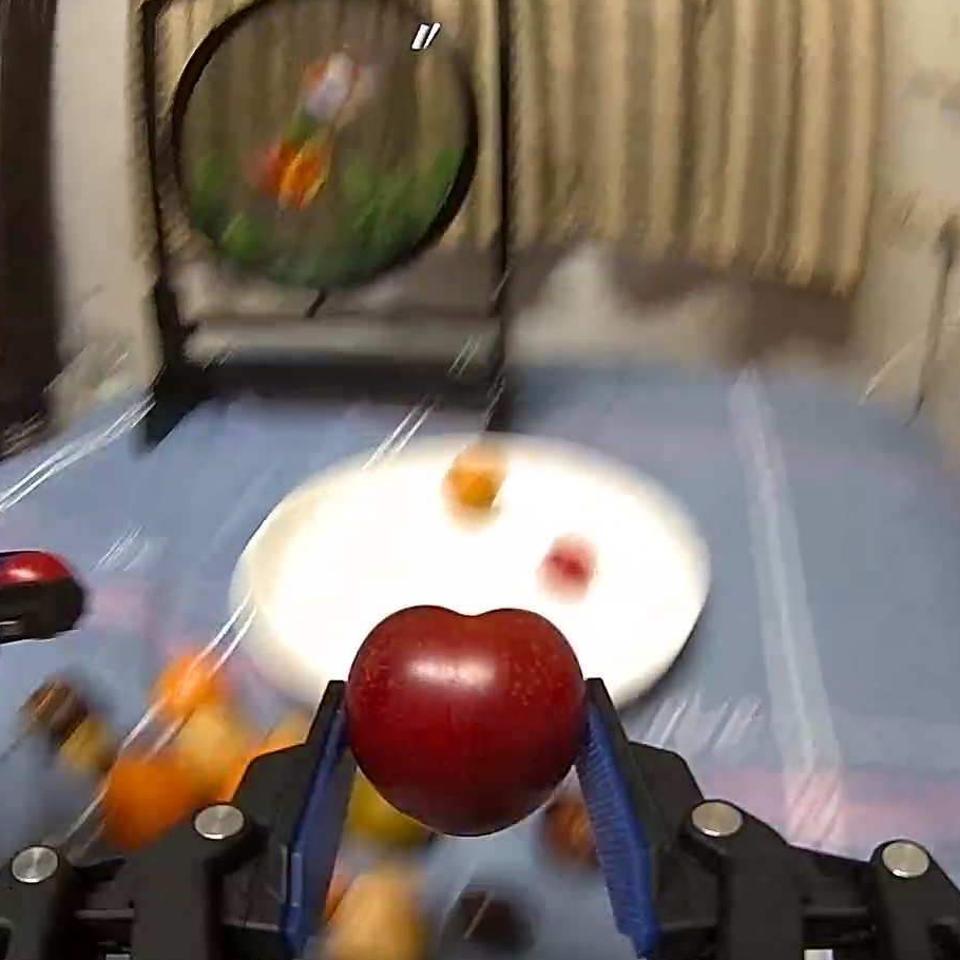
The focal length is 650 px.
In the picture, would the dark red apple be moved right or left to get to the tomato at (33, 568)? left
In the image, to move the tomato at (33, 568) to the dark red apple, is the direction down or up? down
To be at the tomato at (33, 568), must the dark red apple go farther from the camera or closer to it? farther
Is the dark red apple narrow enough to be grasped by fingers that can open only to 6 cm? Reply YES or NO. YES
